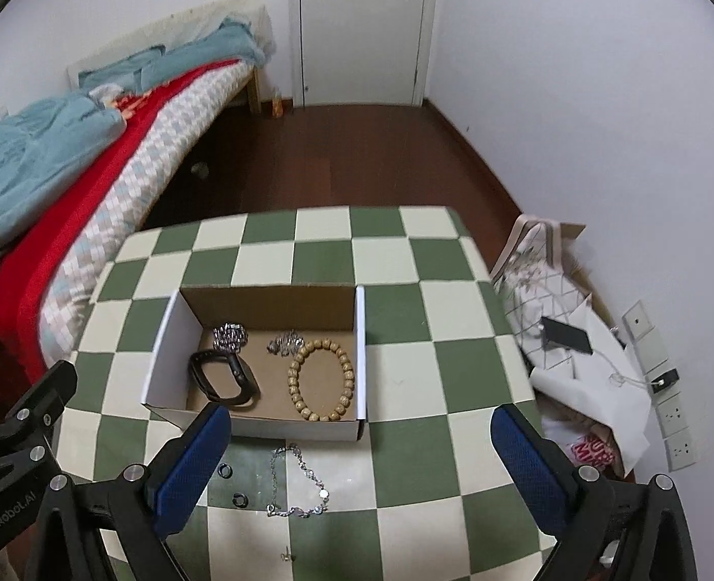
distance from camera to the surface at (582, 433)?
The camera is 0.497 m from the surface at (582, 433).
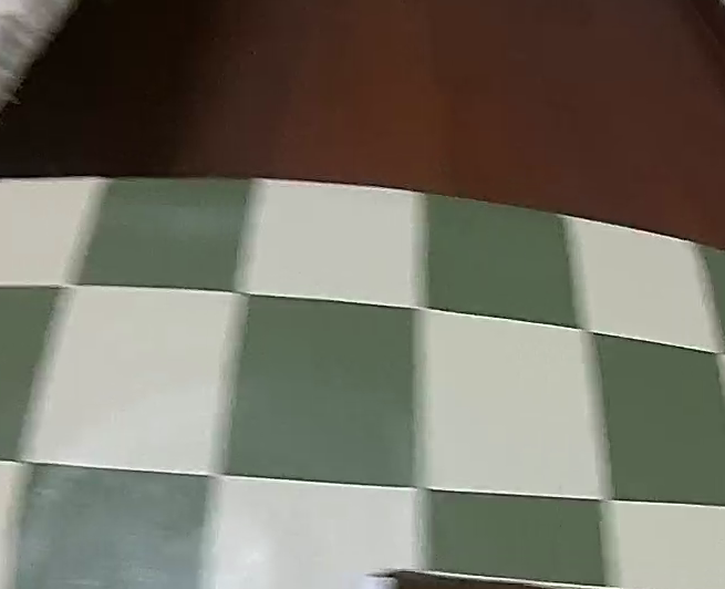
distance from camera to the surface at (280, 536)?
The camera is 0.221 m from the surface at (280, 536).
